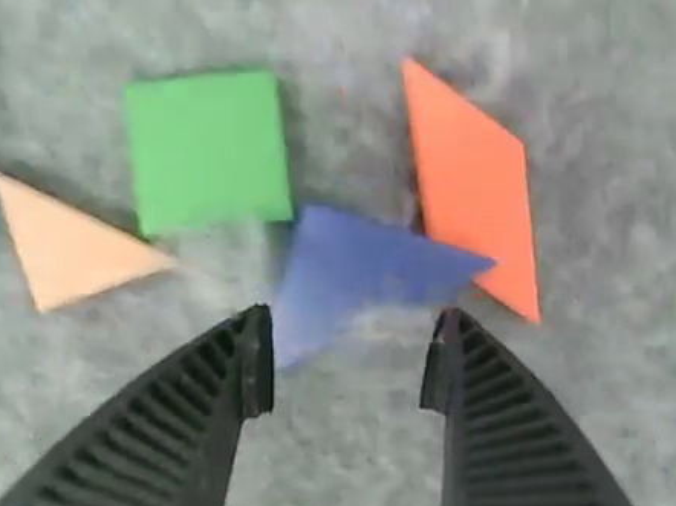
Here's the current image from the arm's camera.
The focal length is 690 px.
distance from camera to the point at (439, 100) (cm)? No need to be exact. 16
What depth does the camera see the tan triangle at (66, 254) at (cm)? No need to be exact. 16
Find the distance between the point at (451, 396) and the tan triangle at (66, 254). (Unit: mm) 98
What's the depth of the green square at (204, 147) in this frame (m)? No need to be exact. 0.16
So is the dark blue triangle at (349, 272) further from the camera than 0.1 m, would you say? Yes
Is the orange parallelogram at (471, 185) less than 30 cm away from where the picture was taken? Yes
